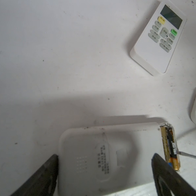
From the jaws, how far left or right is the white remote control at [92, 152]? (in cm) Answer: left 0.9
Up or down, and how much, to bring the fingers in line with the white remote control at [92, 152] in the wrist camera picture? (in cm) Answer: up 0.3
